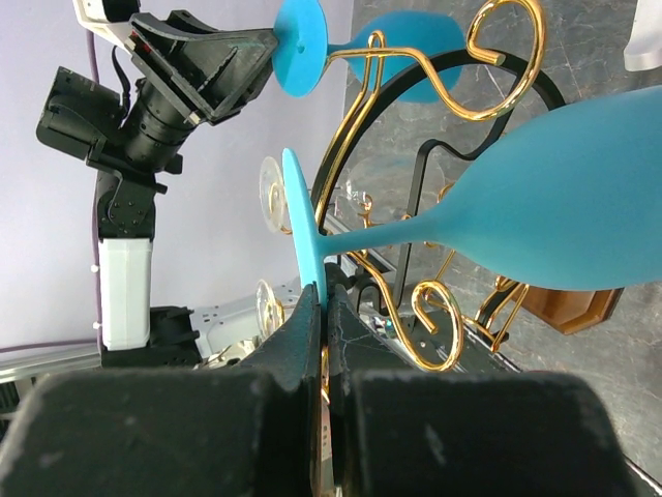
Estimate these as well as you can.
Depth estimate for the point at (108, 105), please. In millimetres, please. Number only.
=> 361
Compare the depth of the point at (38, 145) and the point at (309, 462); which is closer to the camera?
=> point at (309, 462)
Report the depth difference of the point at (238, 263) with respect to the point at (618, 206). In millimetres, please. Number only.
=> 798
Distance of the point at (481, 341) from the lens, in millimetres? Number only.
=> 532
What's the distance to the point at (155, 294) from the camera position, in millimetres? Number only.
=> 868
